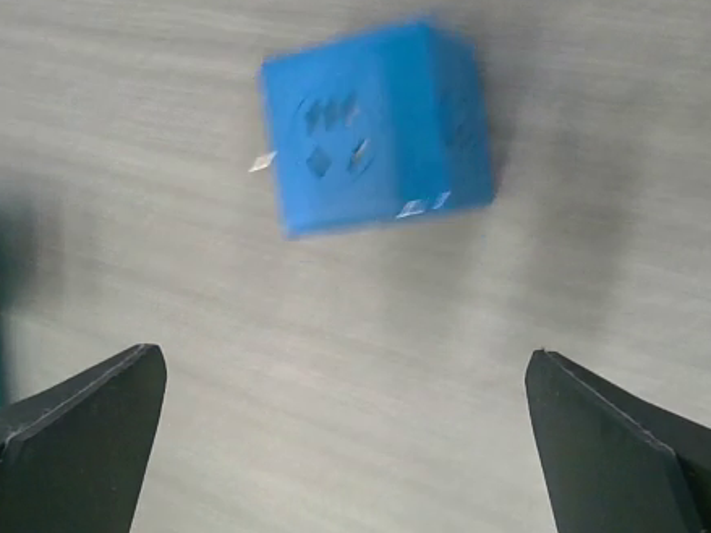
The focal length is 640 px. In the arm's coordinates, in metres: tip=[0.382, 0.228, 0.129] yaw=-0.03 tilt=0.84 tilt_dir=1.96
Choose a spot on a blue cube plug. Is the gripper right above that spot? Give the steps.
Blue cube plug: at (378, 123)
Spot straight below the gripper: (465, 299)
Offset right in the picture ≈ -0.011 m
Offset up in the picture ≈ 0.062 m
Picture right, in the arm's axes = (cos(yaw), sin(yaw)) = (cos(-0.03), sin(-0.03)) = (1.000, -0.030)
Picture up, in the arm's axes = (-sin(yaw), cos(yaw)) = (0.030, 1.000)
Move = offset right * picture right + offset up * picture up = -0.011 * (1.000, -0.030) + 0.062 * (0.030, 1.000) = (-0.009, 0.062) m
Goal = tip + move = (0.382, 0.228) + (-0.009, 0.062) = (0.373, 0.290) m
Length of the move = sqrt((-0.009)^2 + 0.062^2) = 0.063 m
Lined up (within 0.02 m)? 0.063 >= 0.02, so no
